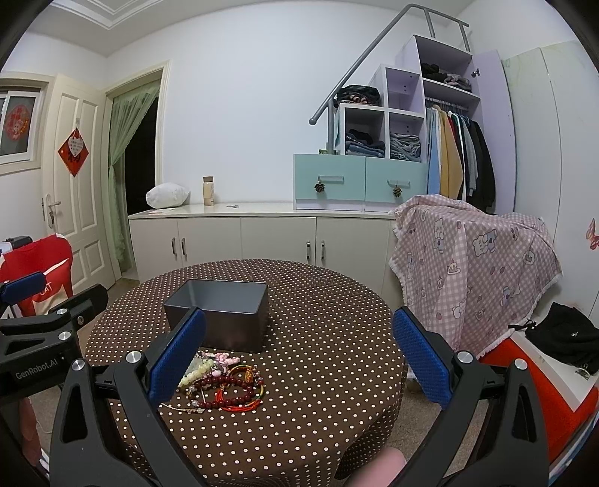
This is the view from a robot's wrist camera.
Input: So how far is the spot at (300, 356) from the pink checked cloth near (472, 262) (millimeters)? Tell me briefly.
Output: Somewhere around 705 millimeters.
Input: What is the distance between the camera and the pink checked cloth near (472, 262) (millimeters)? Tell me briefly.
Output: 642 millimeters, roughly.
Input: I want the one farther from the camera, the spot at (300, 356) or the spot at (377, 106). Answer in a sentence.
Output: I think the spot at (377, 106).
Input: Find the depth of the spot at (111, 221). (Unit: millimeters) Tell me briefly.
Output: 1778 millimeters, roughly.
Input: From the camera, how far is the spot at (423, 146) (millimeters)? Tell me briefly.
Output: Around 1083 millimeters.
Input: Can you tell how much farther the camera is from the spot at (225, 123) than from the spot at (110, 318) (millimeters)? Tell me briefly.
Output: Around 1098 millimeters, I think.
